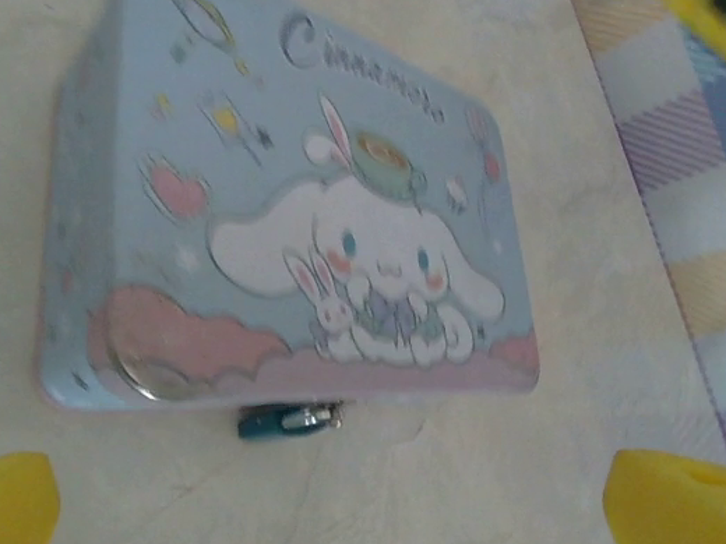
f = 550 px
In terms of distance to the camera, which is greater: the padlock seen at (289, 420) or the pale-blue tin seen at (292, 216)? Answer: padlock
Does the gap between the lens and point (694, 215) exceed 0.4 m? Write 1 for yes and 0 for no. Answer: 1
